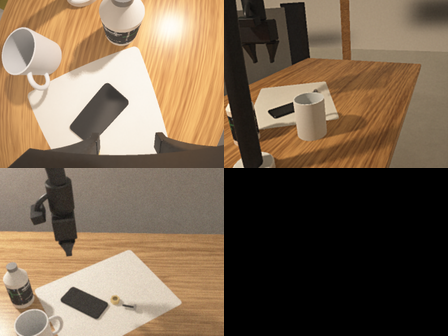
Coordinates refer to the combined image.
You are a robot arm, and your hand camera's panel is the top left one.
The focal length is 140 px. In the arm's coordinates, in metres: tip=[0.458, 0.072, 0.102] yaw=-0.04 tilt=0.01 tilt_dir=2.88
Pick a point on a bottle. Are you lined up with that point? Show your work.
Bottle: pixel (121, 18)
Spot straight below the gripper: (122, 106)
Gap right in the image: about -0.007 m
Gap up in the image: about 0.142 m
Image right, in the arm's axes = (cos(yaw), sin(yaw)) = (cos(-0.04), sin(-0.04)) = (0.999, -0.040)
Image up, in the arm's axes = (-sin(yaw), cos(yaw)) = (0.040, 0.999)
Move = gap right * image right + gap up * image up = -0.007 * (0.999, -0.040) + 0.142 * (0.040, 0.999) = (-0.001, 0.142) m
New position = tip + move = (0.458, 0.072) + (-0.001, 0.142) = (0.457, 0.214) m
Length of the move = sqrt((-0.001)^2 + 0.142^2) = 0.142 m
Lined up (within 0.02 m)? 0.142 >= 0.02, so no
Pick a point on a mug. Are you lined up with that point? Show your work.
Mug: pixel (23, 53)
Spot straight below the gripper: (122, 106)
Gap right in the image: about -0.220 m
Gap up in the image: about 0.121 m
Image right, in the arm's axes = (cos(yaw), sin(yaw)) = (cos(-0.04), sin(-0.04)) = (0.999, -0.040)
Image up, in the arm's axes = (-sin(yaw), cos(yaw)) = (0.040, 0.999)
Move = gap right * image right + gap up * image up = -0.220 * (0.999, -0.040) + 0.121 * (0.040, 0.999) = (-0.215, 0.130) m
New position = tip + move = (0.458, 0.072) + (-0.215, 0.130) = (0.243, 0.202) m
Length of the move = sqrt((-0.215)^2 + 0.130^2) = 0.251 m
Lined up (within 0.02 m)? 0.251 >= 0.02, so no
